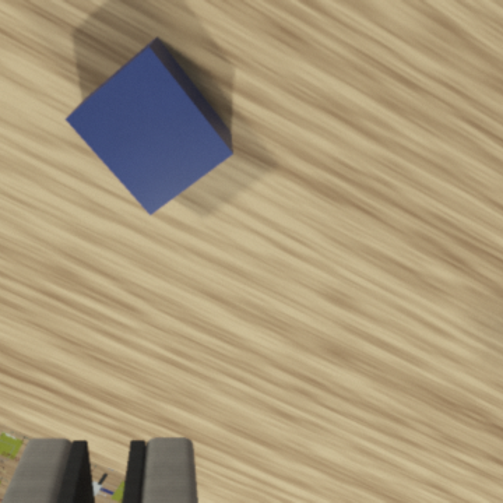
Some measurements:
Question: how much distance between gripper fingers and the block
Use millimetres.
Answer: The block sits 197 millimetres from the gripper's fingertips.

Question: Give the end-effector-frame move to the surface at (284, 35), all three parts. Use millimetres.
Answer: Using the gripper's own axes, the move from the fingertips to the surface at (284, 35) is 53 millimetres to the right, 38 millimetres up and 232 millimetres forward.

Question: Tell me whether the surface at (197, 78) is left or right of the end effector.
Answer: Relative to the gripper, the surface at (197, 78) is on the right.

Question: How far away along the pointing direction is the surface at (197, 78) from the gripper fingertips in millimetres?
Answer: Along the tool axis, the surface at (197, 78) sits beyond the tool tip by 233 millimetres.

